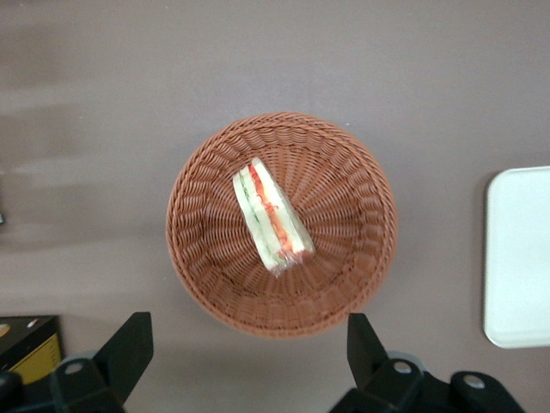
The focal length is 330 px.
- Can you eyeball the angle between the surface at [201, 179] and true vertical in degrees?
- 27 degrees
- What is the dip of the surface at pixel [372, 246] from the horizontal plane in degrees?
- 61 degrees
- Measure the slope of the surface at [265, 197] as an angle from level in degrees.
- 47 degrees
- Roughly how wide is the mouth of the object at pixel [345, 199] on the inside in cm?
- 27.3 cm
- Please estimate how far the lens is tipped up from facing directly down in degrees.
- 9 degrees
